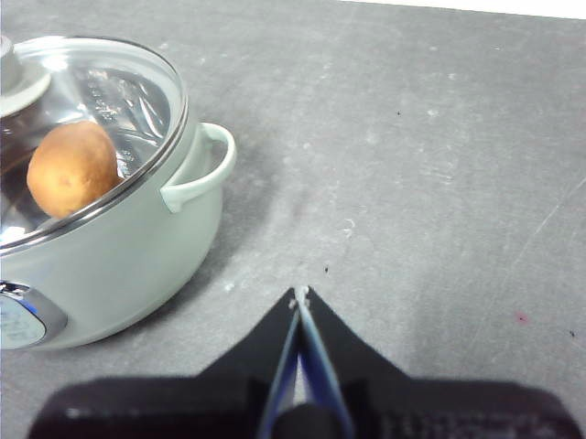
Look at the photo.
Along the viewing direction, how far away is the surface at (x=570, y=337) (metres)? 0.315 metres
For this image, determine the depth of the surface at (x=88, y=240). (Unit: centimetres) 24.5 centimetres
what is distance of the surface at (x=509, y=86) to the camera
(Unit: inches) 20.4 inches
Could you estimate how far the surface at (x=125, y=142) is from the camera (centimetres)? 39.3 centimetres
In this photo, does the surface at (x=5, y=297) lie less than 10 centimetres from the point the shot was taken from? No
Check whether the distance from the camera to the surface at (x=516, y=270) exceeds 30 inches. No
